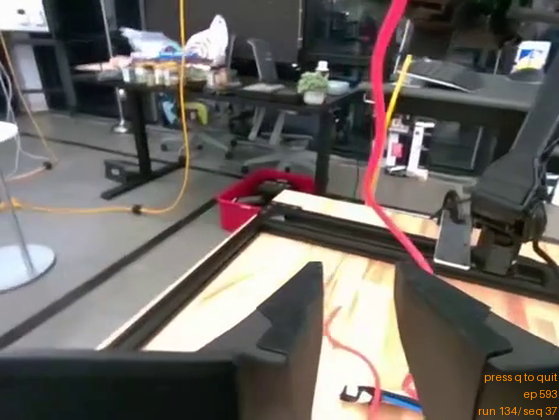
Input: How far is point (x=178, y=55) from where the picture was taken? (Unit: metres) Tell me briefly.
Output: Approximately 2.137 meters.
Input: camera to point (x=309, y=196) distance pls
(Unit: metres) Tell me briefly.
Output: About 0.770 meters.
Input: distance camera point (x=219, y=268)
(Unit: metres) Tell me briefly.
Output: About 0.535 meters from the camera.
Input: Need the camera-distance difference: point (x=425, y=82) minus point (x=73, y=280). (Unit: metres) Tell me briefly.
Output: About -0.931 meters.
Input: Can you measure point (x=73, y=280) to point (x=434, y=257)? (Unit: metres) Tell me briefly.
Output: 1.740 meters or so.
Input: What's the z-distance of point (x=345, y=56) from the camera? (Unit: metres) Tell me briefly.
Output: Its depth is about 3.222 meters.
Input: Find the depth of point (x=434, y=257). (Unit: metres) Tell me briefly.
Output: 0.535 meters, roughly.
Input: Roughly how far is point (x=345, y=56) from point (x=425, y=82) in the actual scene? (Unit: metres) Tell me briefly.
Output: The distance is about 2.571 meters.
